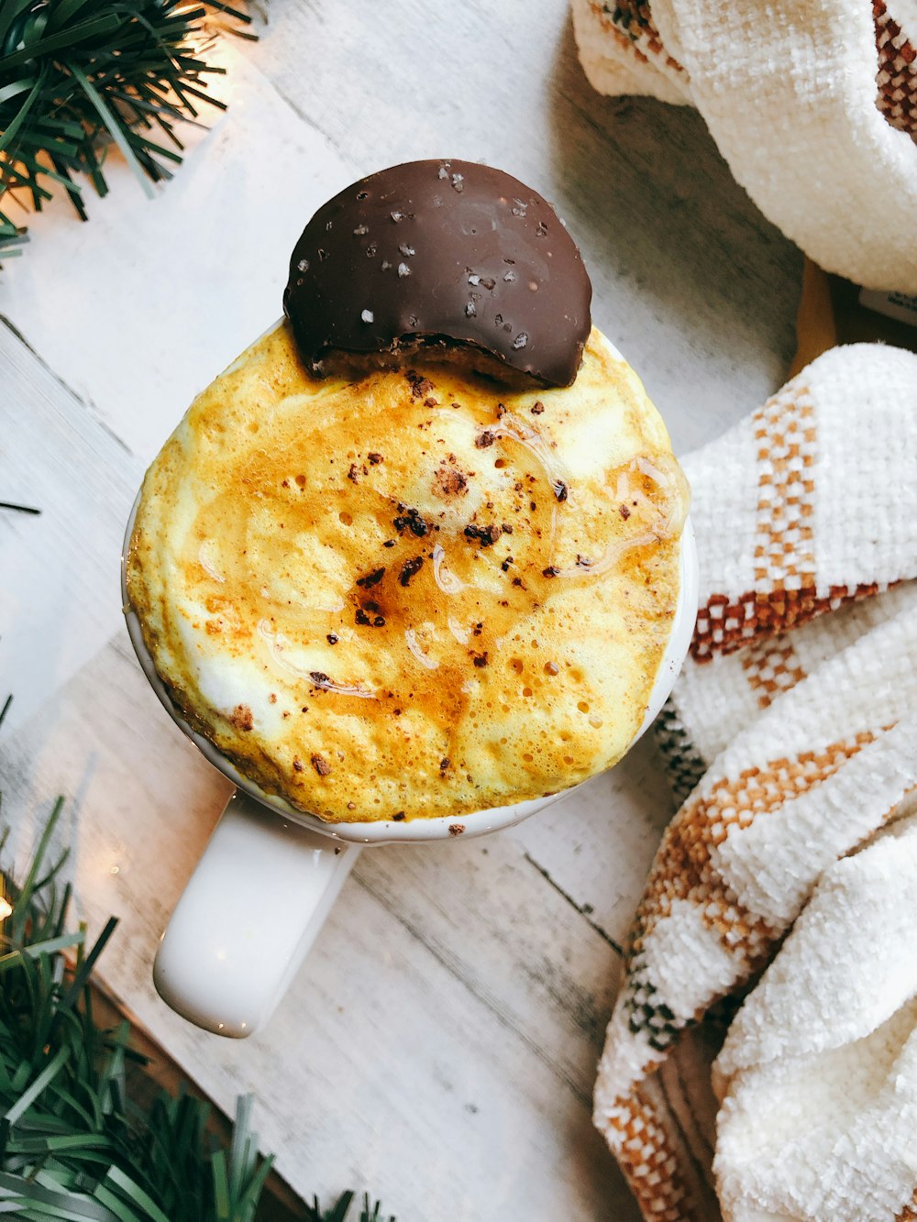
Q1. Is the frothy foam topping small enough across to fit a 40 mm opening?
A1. no

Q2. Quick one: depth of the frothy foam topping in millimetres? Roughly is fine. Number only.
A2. 213

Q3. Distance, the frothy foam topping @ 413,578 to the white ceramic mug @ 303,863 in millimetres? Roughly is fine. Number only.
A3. 53

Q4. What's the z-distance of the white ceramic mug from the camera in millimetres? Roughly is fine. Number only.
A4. 224

